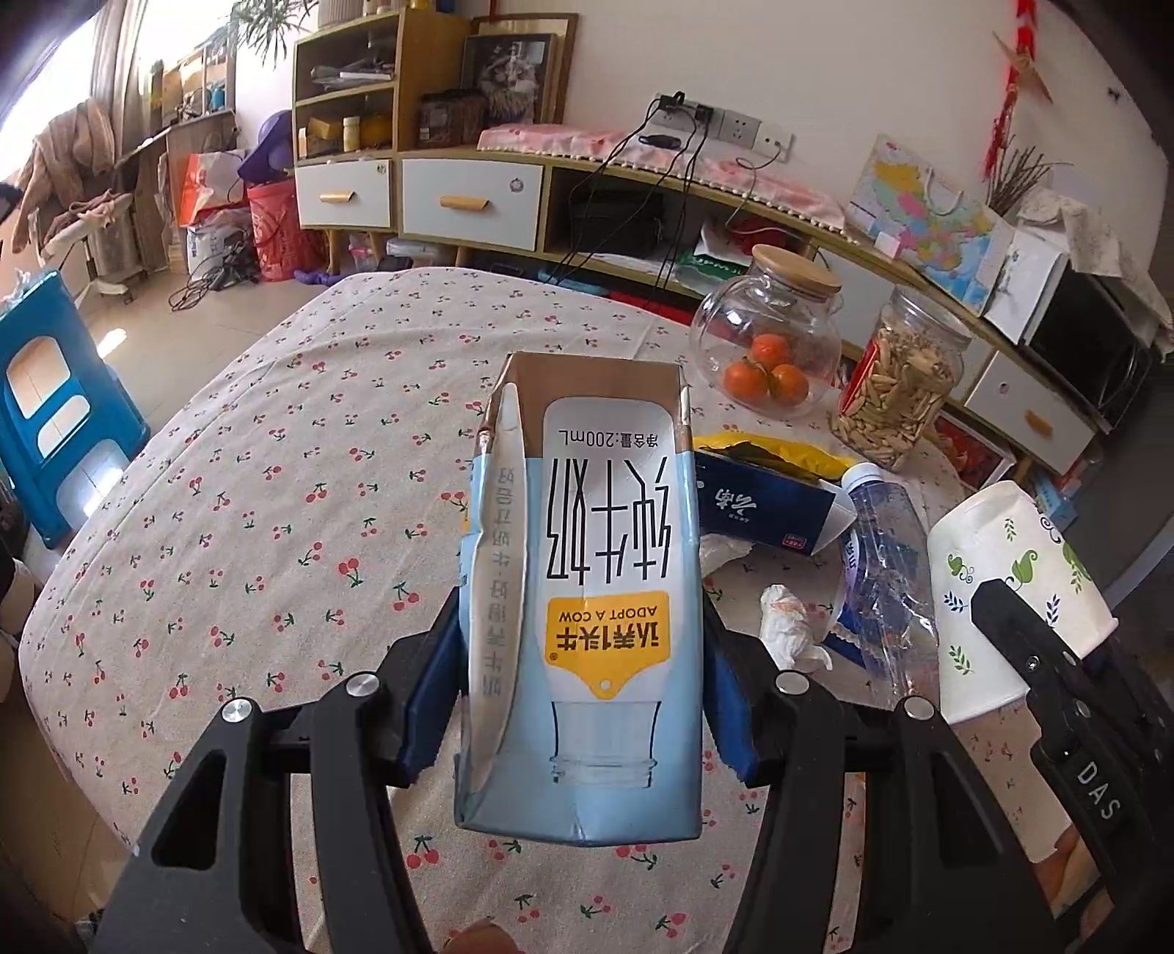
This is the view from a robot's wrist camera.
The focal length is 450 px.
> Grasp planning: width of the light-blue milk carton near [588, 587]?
Approx. 2.1 inches
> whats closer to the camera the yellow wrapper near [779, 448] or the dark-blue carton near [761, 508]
The dark-blue carton
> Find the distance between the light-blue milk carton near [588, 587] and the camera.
Approx. 3.9 inches
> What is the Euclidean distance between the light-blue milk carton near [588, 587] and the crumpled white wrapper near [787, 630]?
Approx. 6.2 inches
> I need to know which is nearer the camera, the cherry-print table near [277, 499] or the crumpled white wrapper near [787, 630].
The crumpled white wrapper
